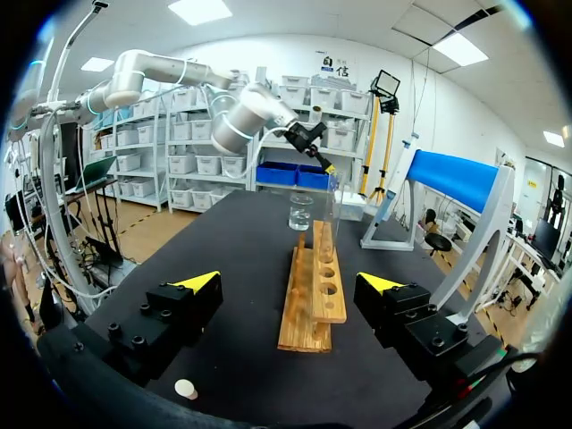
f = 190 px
### Need to know if the rack at (313, 290) is further from the camera than the spot at pixel (164, 249).
no

### How far away from the viewer does the spot at pixel (280, 368) sit? [millimeters]
approx. 165 mm

### Does the spot at pixel (147, 226) fall at a range of less than 3000 mm from the camera?
yes

### Relative to the camera, is the spot at pixel (296, 190) farther off than the spot at pixel (307, 241)?
yes

### is the spot at pixel (183, 205) nearer to camera compared to the spot at pixel (413, 233)
no

